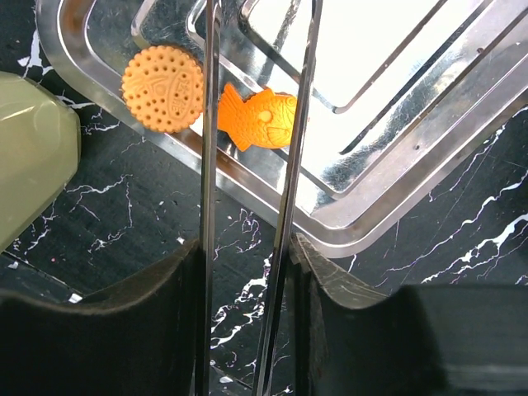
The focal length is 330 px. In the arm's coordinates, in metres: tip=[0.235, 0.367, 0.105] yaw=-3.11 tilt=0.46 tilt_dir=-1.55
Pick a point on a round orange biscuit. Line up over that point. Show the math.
Round orange biscuit: pixel (162, 87)
Where the gripper would land: (249, 175)
Error right in the picture ≈ -0.049 m
Error up in the picture ≈ 0.060 m
Picture right, in the arm's axes = (cos(yaw), sin(yaw)) = (cos(-3.11), sin(-3.11)) = (-1.000, -0.032)
Picture up, in the arm's axes = (-sin(yaw), cos(yaw)) = (0.032, -1.000)
Move = error right × picture right + error up × picture up = -0.049 × (-1.000, -0.032) + 0.060 × (0.032, -1.000) = (0.051, -0.058) m
New position = tip + move = (0.235, 0.367) + (0.051, -0.058) = (0.286, 0.309) m
Distance to move = √(0.051² + (-0.058)²) = 0.077 m
Lined up before the move (within 0.02 m)? 0.077 ≥ 0.02, so no
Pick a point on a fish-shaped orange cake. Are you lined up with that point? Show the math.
Fish-shaped orange cake: pixel (259, 121)
Where the gripper would land: (249, 175)
Error right in the picture ≈ 0.006 m
Error up in the picture ≈ 0.040 m
Picture right, in the arm's axes = (cos(yaw), sin(yaw)) = (cos(-3.11), sin(-3.11)) = (-1.000, -0.032)
Picture up, in the arm's axes = (-sin(yaw), cos(yaw)) = (0.032, -1.000)
Move = error right × picture right + error up × picture up = 0.006 × (-1.000, -0.032) + 0.040 × (0.032, -1.000) = (-0.005, -0.040) m
New position = tip + move = (0.235, 0.367) + (-0.005, -0.040) = (0.230, 0.327) m
Distance to move = √((-0.005)² + (-0.040)²) = 0.040 m
Lined up (within 0.02 m)? 0.040 ≥ 0.02, so no
